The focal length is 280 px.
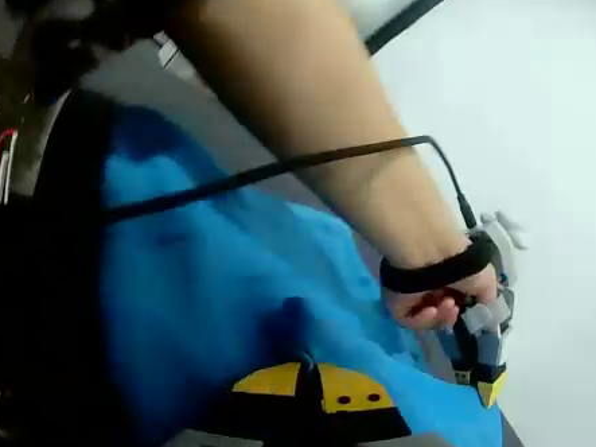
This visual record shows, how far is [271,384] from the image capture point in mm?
86

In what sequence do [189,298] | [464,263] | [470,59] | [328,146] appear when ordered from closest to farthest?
[189,298], [328,146], [464,263], [470,59]

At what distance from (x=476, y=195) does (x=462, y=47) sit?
0.53m

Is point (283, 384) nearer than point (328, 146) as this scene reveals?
Yes

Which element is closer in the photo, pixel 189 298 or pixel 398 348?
pixel 189 298

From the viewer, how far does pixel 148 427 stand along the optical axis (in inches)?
2.70

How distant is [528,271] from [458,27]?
83.1 centimetres

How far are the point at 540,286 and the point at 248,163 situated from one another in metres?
0.63

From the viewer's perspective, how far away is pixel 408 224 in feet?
0.53

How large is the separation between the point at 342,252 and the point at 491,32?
0.94 m

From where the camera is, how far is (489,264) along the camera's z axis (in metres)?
0.16

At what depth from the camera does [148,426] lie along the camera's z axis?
69 mm

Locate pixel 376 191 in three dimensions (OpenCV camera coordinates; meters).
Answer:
(0.044, -0.018, 0.155)

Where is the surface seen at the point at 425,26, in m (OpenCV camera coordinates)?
(0.455, -0.734, 0.781)

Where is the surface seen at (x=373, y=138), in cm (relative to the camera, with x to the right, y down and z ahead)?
(3.9, -4.5, 14.0)

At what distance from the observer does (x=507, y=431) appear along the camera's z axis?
332 mm

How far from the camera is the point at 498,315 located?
0.17 m

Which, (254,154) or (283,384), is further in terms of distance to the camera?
(254,154)

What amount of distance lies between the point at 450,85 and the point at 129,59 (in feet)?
2.65

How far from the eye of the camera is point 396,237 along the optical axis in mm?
166

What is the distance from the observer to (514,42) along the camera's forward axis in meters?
0.56

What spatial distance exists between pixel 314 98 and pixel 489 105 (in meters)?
0.74

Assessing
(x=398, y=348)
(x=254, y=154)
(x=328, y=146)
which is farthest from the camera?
(x=254, y=154)
